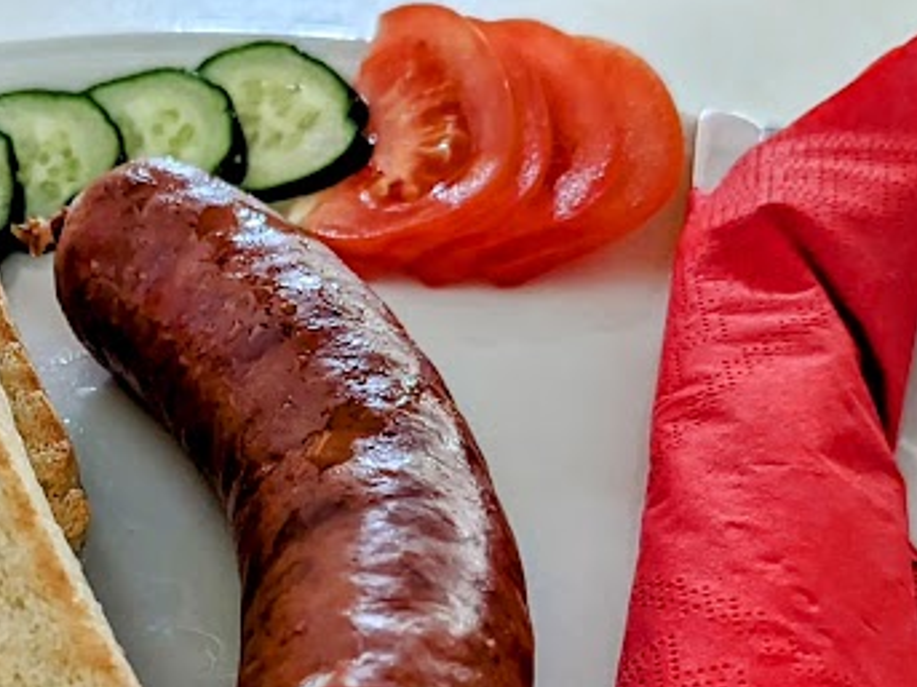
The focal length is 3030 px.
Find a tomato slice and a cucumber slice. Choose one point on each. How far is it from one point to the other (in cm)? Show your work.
Tomato slice: pixel (589, 161), depth ≈ 54.1 cm
Cucumber slice: pixel (290, 116), depth ≈ 56.2 cm
Difference across the image ≈ 5.4 cm
Depth difference = 56.2 - 54.1 = 2.1 cm
Total distance = √(difference across the image² + depth difference²) = √(5.4² + 2.1²) = 5.8 cm
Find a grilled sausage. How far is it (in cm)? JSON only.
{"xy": [322, 570], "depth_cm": 43.2}
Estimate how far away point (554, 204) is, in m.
0.534
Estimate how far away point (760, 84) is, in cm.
59.6
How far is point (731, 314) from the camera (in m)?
0.502
